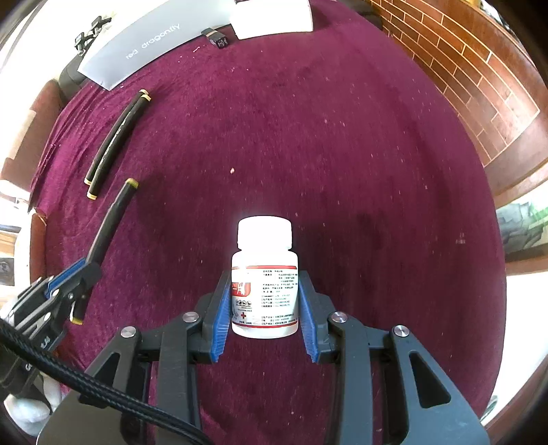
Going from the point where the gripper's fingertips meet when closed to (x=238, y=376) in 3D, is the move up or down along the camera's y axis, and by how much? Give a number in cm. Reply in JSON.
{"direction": "down", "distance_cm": 6.6}

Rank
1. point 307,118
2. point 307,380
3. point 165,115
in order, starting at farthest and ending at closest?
point 165,115
point 307,118
point 307,380

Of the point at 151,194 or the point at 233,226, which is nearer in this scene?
the point at 233,226

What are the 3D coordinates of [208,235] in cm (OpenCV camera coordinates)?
(-4.1, 0.4, 14.6)

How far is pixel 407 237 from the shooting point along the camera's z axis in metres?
0.113

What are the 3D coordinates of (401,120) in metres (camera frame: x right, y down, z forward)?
(0.109, -0.087, 0.126)

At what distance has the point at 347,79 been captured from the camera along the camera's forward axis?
145 mm

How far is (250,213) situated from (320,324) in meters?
0.088

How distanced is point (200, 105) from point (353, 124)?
0.144 meters

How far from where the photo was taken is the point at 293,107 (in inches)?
5.94

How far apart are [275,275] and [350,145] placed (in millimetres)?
105

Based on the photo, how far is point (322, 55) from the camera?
157 mm

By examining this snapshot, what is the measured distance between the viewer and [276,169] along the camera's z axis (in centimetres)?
14.3

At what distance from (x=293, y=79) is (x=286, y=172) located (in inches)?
3.95

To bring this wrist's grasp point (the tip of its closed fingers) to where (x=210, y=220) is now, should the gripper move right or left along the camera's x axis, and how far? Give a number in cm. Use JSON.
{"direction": "left", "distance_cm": 4.0}

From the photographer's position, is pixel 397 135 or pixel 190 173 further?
pixel 190 173

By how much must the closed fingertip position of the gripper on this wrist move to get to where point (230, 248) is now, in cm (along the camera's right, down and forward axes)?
(-2.5, -2.4, 1.1)

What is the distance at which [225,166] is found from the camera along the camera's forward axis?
154 millimetres

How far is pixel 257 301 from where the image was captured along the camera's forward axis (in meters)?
0.096

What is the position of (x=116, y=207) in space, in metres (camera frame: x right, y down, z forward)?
(-0.137, -0.020, 0.159)

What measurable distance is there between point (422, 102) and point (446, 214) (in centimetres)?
10.4

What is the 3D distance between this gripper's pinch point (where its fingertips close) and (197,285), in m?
0.051

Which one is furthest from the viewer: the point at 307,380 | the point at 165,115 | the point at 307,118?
the point at 165,115

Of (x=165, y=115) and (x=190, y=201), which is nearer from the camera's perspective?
(x=190, y=201)

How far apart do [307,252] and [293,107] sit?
0.115m

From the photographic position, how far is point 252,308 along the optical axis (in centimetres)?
9.6

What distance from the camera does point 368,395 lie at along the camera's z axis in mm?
41
